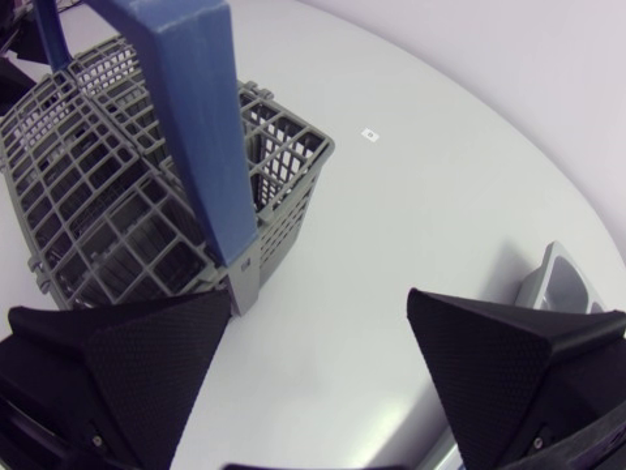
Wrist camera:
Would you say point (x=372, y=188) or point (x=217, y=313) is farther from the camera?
I think point (x=372, y=188).
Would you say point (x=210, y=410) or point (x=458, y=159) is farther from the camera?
I think point (x=458, y=159).
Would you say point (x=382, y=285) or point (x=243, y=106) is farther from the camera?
I think point (x=382, y=285).
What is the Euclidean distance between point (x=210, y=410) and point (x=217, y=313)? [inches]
The distance is about 5.6 inches.
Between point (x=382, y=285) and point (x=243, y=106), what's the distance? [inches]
Close to 7.0 inches.
